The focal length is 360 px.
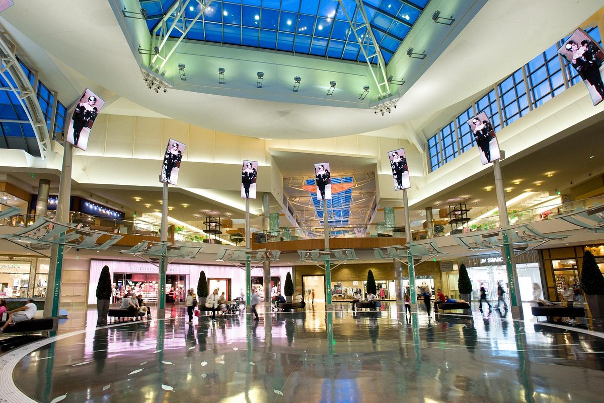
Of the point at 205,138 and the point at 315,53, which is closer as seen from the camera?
the point at 315,53

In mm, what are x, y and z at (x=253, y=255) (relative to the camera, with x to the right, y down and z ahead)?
(-3019, 3398, 22531)

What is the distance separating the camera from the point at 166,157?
2117 centimetres

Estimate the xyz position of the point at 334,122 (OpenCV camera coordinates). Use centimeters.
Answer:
(223, -537, 2431)

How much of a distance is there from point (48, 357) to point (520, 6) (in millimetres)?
18947

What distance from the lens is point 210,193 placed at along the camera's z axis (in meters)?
28.9

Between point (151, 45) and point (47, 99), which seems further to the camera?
point (47, 99)

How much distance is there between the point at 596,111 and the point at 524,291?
16311 mm

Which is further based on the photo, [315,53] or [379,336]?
[315,53]

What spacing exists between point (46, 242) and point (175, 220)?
2481 centimetres

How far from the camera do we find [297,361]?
689 centimetres

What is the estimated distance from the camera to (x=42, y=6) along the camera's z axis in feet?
43.8

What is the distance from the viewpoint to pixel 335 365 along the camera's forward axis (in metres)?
6.39

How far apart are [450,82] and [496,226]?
8791 mm

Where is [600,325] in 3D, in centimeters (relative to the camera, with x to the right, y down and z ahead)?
(923, 384, 1111)

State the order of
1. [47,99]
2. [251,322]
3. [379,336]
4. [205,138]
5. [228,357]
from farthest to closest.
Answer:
[205,138]
[47,99]
[251,322]
[379,336]
[228,357]

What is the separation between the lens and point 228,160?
96.6 ft

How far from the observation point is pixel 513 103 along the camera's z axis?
910 inches

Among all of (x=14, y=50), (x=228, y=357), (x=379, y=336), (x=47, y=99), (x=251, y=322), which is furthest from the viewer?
(x=47, y=99)

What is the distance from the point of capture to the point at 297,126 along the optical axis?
81.9 feet

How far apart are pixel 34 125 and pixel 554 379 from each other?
84.7 ft

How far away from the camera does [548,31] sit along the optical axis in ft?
51.6

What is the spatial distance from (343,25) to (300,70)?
359 centimetres
